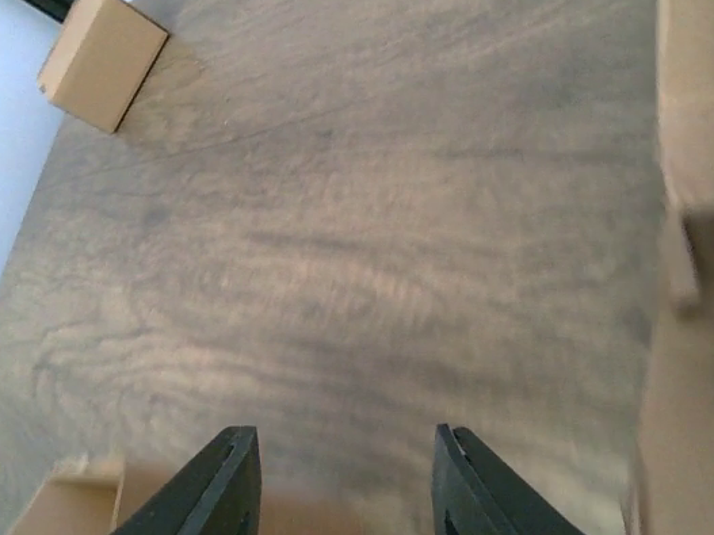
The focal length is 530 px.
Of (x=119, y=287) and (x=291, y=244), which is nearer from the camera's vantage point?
(x=291, y=244)

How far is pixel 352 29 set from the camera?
303mm

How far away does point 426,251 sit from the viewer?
0.719 ft

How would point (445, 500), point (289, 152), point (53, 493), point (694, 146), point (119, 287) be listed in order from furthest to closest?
point (119, 287) > point (289, 152) > point (53, 493) > point (694, 146) > point (445, 500)

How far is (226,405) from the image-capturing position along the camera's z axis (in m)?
0.27

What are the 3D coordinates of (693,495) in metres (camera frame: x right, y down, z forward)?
(0.075, 0.051, 0.119)

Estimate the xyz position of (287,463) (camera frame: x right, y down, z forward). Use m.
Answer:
(-0.030, 0.086, 0.231)

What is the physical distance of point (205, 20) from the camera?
0.45 m

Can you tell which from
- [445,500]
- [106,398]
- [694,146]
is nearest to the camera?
[445,500]

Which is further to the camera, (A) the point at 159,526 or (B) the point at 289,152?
(B) the point at 289,152

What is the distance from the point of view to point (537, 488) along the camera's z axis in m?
0.16

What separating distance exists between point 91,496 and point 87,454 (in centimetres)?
21.0

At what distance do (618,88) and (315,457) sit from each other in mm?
183

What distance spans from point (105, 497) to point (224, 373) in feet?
0.38

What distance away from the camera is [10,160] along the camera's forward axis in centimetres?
65.8

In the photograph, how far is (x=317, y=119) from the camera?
0.30 metres

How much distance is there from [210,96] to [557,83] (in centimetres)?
27.2

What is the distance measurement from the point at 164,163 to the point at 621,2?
0.33 meters

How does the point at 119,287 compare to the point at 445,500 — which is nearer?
the point at 445,500

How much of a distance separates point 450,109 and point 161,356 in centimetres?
22.3

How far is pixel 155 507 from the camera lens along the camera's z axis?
0.208 ft

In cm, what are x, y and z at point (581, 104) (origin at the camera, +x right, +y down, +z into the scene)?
(8.2, -5.9, 19.5)

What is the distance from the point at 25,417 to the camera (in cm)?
43.0
